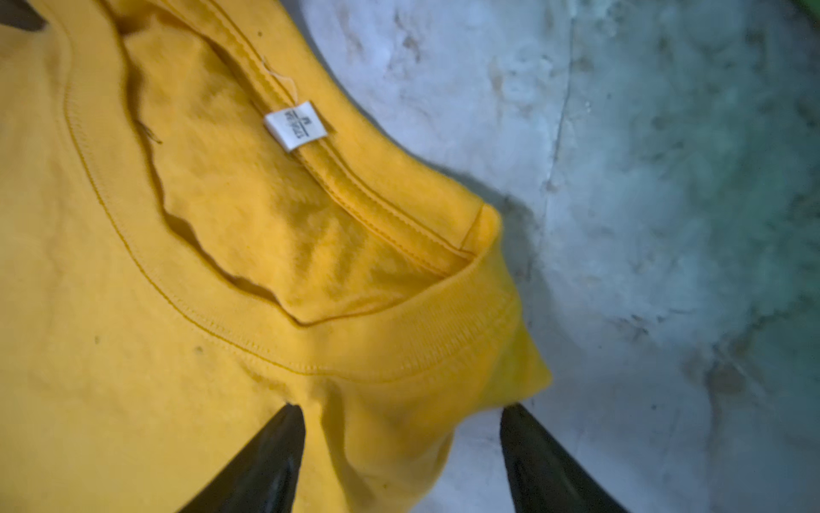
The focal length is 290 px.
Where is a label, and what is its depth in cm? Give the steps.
Pixel: (294, 125)
Endpoints: (272, 135), (317, 116)
Size in pixels = √((317 - 272)² + (135 - 116)²) = 49 px
True size ≈ 1.7 cm
Distance from the camera = focal length × true size / size in pixels = 290 × 1.7 / 49 = 10.1 cm
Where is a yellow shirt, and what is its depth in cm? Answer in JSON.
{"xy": [226, 276], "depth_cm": 11.3}
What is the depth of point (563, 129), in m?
0.096
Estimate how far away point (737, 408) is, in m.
0.105
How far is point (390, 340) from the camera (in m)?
0.104
